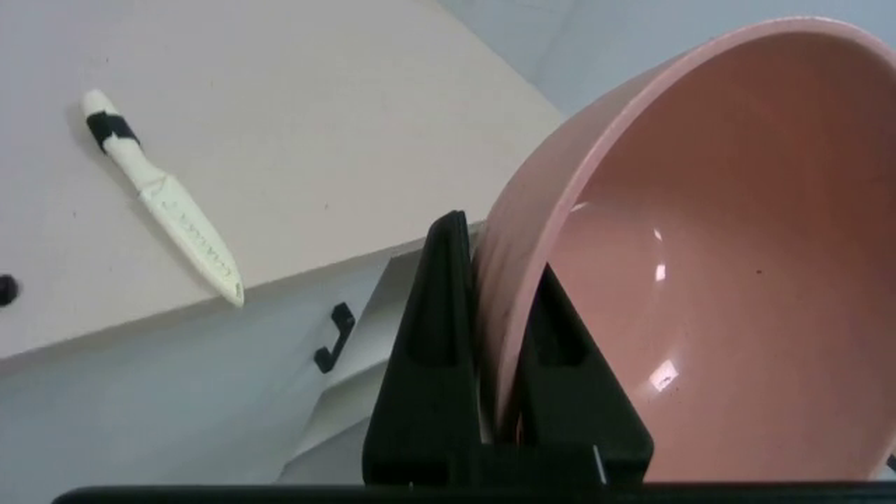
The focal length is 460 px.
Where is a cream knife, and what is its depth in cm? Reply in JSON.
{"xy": [161, 203], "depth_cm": 30.4}
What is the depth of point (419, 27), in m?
0.82
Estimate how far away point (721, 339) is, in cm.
16.5
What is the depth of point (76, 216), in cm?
28.1
